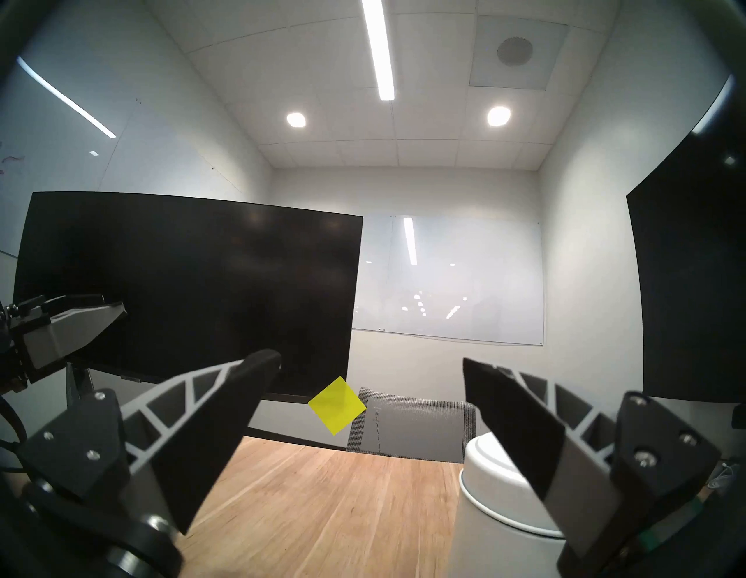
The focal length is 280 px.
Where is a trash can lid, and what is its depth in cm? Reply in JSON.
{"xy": [493, 482], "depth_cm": 17.8}
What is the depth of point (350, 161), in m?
3.20
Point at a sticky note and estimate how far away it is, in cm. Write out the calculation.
Location: (338, 406)
Edge pixels: (323, 389), (350, 422)
Size in pixels = √((350 - 323)² + (422 - 389)²) = 43 px
Real size ≈ 7.6 cm
Distance from the camera = focal length · real size / size in pixels = 280 · 7.6 / 43 = 49.5 cm
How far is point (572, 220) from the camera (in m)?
2.05
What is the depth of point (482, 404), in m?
0.09
